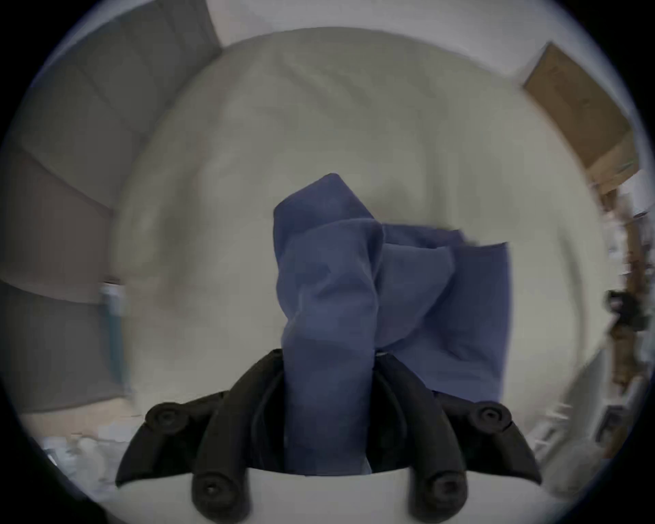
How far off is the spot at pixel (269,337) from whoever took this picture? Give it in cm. 15.0 cm
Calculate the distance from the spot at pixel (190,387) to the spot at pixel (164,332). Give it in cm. 6.7 cm
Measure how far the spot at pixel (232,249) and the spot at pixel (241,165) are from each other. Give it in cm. 9.9 cm
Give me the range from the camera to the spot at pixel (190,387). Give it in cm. 14.5 cm
